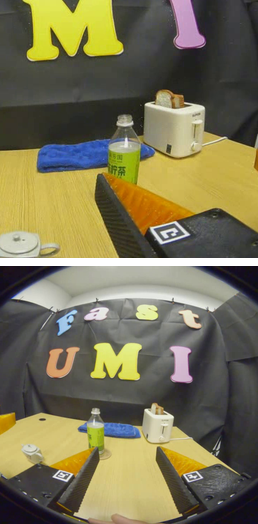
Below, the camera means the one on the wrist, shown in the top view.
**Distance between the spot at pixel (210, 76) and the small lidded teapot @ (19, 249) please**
about 35.0in

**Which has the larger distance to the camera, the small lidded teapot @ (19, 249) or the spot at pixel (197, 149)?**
the spot at pixel (197, 149)

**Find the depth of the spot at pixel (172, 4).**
about 29.1in

